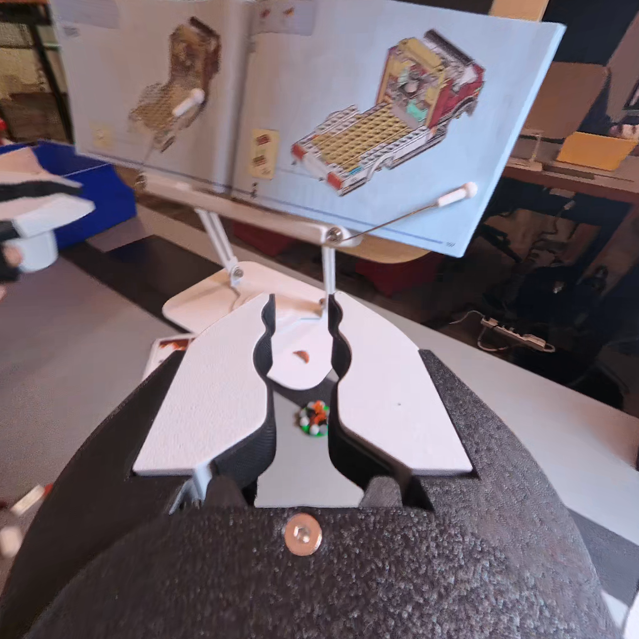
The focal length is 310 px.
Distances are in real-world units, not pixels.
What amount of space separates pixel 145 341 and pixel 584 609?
371 millimetres

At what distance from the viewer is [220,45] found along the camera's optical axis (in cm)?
21.6

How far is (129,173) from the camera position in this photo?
292 mm

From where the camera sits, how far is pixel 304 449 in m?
0.265

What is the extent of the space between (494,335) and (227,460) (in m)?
1.719

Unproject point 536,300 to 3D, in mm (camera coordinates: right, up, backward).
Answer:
(1053, 91, -1576)

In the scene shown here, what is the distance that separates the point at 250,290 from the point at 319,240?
0.213 meters

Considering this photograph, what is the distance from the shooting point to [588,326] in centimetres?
153.3

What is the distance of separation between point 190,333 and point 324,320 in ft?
0.528

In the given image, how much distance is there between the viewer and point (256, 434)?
0.227 ft

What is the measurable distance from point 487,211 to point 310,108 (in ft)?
5.579

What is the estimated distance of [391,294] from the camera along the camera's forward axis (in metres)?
1.770

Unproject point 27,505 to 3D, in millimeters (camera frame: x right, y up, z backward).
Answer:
(-204, -129, -207)

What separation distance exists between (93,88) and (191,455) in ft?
1.171

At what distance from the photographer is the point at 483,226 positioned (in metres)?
2.142

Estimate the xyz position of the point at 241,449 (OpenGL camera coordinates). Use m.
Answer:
(-0.017, -0.028, -0.067)

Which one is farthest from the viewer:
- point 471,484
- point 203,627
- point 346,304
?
point 346,304

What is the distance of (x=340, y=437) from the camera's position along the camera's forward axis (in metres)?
0.071

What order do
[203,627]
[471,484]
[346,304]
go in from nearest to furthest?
[203,627]
[471,484]
[346,304]

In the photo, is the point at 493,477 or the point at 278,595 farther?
the point at 493,477

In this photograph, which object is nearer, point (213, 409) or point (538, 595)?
point (538, 595)

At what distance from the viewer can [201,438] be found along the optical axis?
67mm
